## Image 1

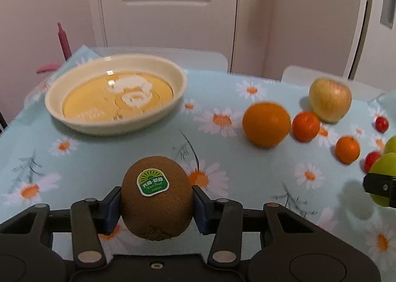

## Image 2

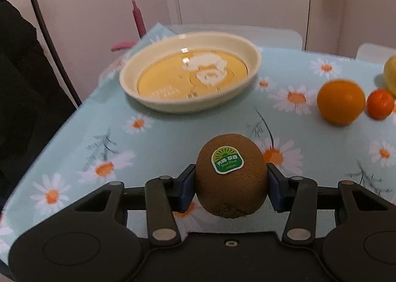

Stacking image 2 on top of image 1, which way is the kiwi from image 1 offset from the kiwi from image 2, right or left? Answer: left
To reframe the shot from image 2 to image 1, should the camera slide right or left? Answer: right
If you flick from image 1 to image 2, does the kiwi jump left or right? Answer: right
